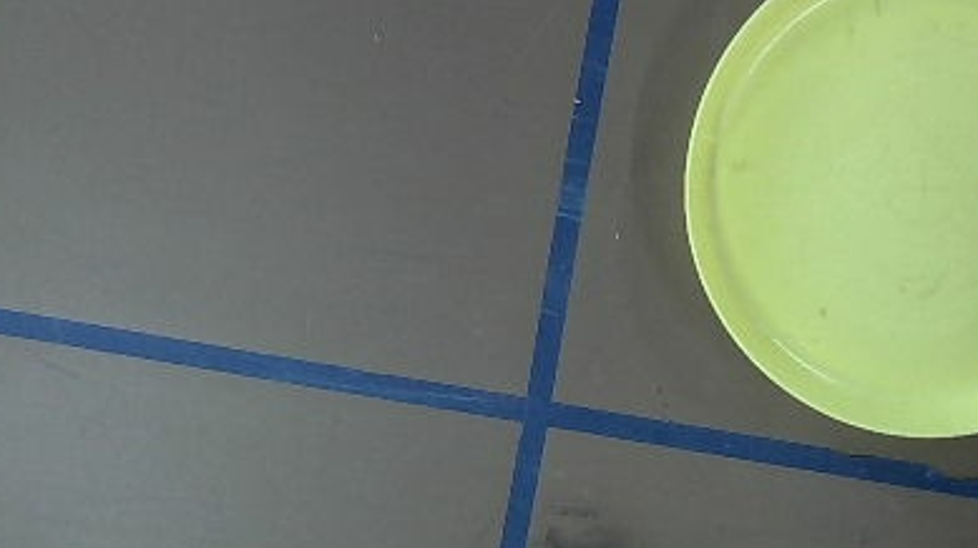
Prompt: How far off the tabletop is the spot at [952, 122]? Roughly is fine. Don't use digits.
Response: zero centimetres

